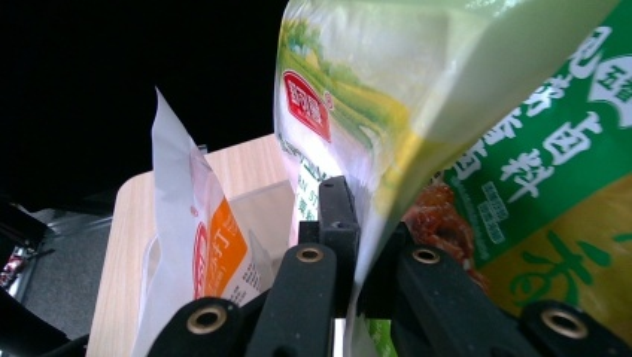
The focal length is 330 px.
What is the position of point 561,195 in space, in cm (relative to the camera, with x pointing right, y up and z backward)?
(11.1, -0.8, -14.6)

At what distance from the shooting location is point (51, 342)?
0.452 m

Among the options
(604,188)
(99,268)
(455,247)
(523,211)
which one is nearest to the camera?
(604,188)

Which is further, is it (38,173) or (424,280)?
(38,173)

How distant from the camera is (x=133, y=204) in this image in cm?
38.1

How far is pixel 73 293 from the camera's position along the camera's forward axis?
104.0 centimetres

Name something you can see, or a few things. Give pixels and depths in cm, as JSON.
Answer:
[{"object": "darker green packet", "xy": [553, 170], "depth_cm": 15.2}]

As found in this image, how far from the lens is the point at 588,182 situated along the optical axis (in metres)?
0.137

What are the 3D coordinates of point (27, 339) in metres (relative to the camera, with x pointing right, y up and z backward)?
(-0.375, -0.211, -0.420)

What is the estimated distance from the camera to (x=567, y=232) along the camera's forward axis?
139mm

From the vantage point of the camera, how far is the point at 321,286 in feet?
0.200

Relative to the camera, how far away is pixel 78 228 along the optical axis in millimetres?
1199

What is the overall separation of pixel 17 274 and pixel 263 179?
125.7 cm

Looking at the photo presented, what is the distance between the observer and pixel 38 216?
1208 mm

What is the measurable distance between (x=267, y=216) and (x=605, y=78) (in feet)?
0.722

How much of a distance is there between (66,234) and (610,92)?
150.9cm

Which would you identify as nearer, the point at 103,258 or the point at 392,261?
the point at 392,261

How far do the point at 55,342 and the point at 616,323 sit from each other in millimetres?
618
